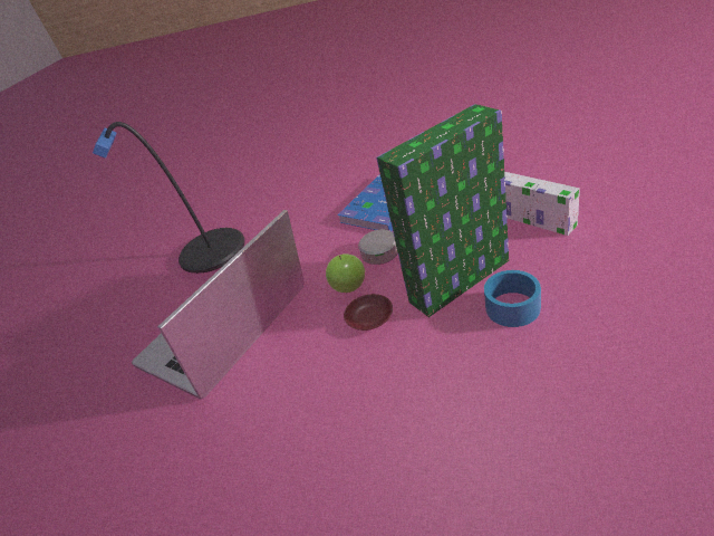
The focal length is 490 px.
* **measured depth of the bowl at pixel column 368, row 312:** 93.1 centimeters
* **the laptop at pixel column 227, row 313 / the spot at column 96, row 289 distance:** 56.5 centimeters
* **range to the laptop at pixel column 227, row 313:** 84.5 centimeters
* **nearest pick (the can at pixel column 377, row 247, the spot at column 421, row 264):** the spot at column 421, row 264
* **the spot at column 388, row 233 depth:** 105.7 centimeters
